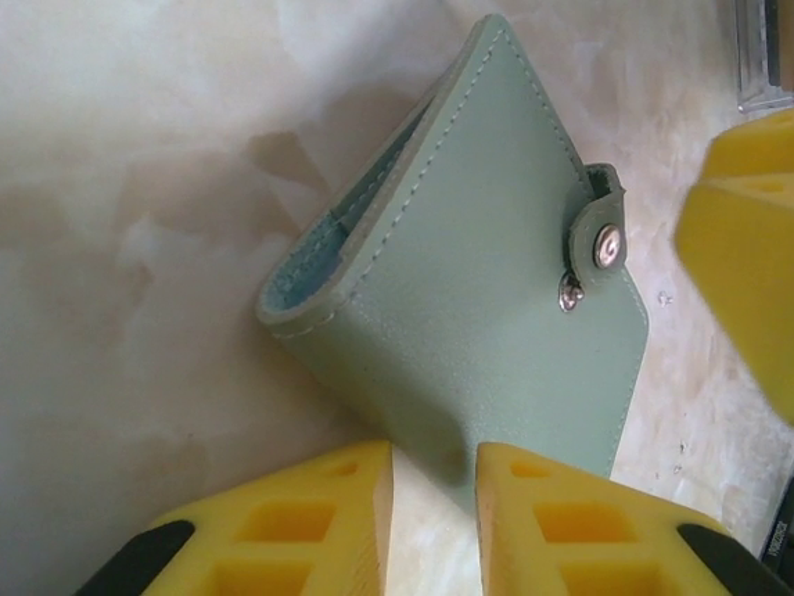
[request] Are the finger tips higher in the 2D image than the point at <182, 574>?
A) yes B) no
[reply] A
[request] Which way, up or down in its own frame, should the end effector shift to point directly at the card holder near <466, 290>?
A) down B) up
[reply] B
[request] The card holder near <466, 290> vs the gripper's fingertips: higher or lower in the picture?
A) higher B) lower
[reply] A
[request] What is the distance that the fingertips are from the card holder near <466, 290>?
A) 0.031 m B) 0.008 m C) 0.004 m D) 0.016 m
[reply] A
